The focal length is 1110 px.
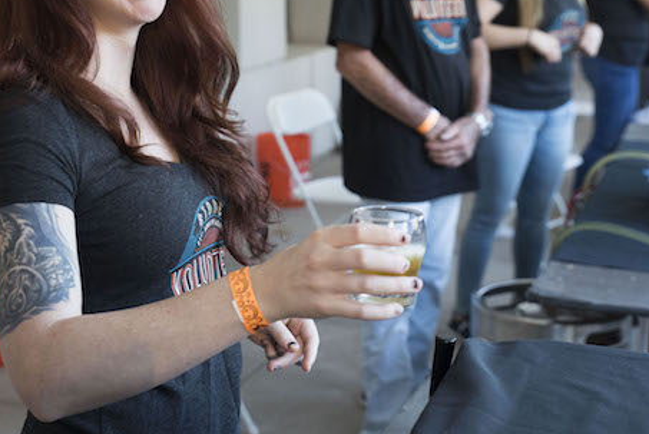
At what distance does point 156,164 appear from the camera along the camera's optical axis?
1258 mm

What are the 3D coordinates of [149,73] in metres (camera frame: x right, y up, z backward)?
(-0.23, 0.19, -1.45)

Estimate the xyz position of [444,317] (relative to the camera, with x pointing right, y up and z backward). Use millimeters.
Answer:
(490, -408, -4596)

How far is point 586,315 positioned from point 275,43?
480cm

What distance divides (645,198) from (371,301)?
2.41m

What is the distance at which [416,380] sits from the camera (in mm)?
3368

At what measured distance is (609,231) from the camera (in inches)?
114

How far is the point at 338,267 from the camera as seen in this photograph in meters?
0.97

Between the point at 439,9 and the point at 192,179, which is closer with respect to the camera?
the point at 192,179

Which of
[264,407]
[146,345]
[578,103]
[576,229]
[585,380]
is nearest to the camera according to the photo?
[146,345]

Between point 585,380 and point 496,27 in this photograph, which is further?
point 496,27

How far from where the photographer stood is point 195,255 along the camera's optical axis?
1.31 metres

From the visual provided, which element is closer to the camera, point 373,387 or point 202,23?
point 202,23

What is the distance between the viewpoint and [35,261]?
3.40 feet

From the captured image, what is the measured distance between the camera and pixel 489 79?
353cm

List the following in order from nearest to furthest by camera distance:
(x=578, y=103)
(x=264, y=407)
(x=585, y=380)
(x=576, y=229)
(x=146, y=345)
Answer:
(x=146, y=345)
(x=585, y=380)
(x=576, y=229)
(x=264, y=407)
(x=578, y=103)

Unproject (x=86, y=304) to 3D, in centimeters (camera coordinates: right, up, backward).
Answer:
(-26, -10, -123)

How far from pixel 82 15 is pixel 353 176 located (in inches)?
79.3

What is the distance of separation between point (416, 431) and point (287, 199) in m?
5.30

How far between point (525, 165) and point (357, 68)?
1.12 metres

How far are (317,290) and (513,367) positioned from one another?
480 millimetres

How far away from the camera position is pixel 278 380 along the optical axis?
4.04 metres

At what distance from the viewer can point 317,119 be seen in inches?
202
